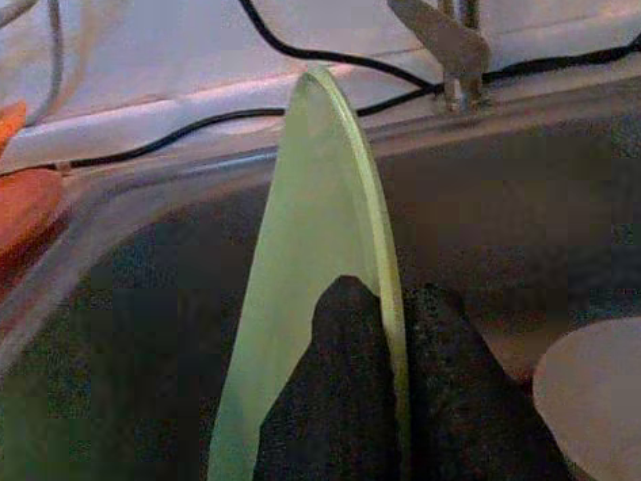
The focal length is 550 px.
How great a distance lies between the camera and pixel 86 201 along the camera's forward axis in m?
0.34

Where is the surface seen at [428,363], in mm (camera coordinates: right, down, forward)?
(14, 16, 70)

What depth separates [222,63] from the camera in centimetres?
41.5

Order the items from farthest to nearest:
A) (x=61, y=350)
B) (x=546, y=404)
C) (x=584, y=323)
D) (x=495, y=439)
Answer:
(x=584, y=323)
(x=546, y=404)
(x=61, y=350)
(x=495, y=439)

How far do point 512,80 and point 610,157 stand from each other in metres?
0.10

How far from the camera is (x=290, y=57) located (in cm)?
41.4

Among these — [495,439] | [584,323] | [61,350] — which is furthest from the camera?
[584,323]

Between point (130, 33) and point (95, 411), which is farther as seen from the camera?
point (130, 33)

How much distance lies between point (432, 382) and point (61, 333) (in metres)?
0.22

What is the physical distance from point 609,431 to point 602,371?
1.61 inches

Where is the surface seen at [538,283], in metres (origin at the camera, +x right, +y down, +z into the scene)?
(0.159, 0.032, 0.385)

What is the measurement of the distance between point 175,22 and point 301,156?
0.27 meters

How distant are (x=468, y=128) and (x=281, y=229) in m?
0.19

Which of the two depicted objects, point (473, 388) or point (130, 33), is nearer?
point (473, 388)

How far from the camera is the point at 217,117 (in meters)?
0.41

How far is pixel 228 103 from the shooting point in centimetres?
41.6

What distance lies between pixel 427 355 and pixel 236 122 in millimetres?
367

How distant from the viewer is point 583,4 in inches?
16.28

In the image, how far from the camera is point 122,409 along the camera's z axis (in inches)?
10.14

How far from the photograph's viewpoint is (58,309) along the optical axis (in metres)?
0.25

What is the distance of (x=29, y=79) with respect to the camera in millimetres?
408

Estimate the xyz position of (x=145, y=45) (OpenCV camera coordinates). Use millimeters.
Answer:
(-127, -142, 406)

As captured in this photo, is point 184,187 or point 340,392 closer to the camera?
point 340,392
